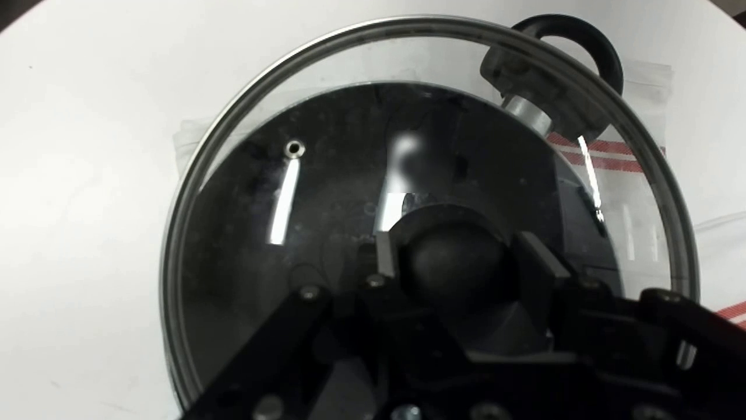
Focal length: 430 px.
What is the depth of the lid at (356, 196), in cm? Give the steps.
Physical size ≈ 24.8 cm
Endpoints: (165, 236), (649, 135)
Size in the image = sqrt((649 - 165)^2 + (236 - 135)^2) = 494 px
Distance = focal length * physical size / size in the image = 430 * 24.8 / 494 = 21.6 cm
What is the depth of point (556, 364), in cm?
9.7
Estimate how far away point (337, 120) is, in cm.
22.0
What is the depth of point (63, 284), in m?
0.320
